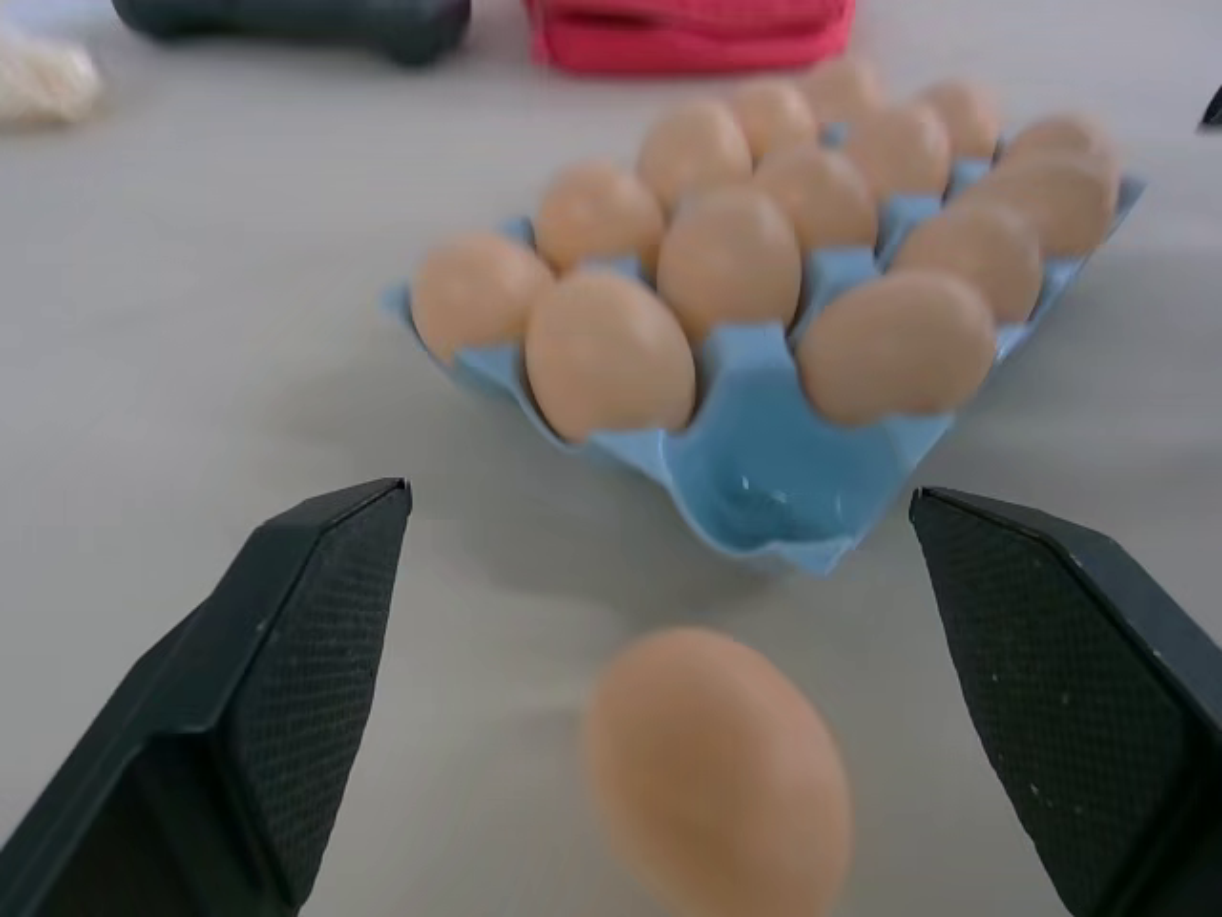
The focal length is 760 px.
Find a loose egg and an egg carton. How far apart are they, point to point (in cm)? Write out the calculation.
Loose egg: at (718, 768), depth ≈ 10.6 cm
Egg carton: at (774, 497), depth ≈ 17.6 cm
Offset across the image ≈ 4.2 cm
Depth offset = 17.6 - 10.6 = 7.0 cm
Straight-line distance = √(offset across the image² + depth offset²) = √(4.2² + 7.0²) = 8.2 cm
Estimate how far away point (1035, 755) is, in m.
0.074
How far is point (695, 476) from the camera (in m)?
0.170
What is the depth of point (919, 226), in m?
0.212
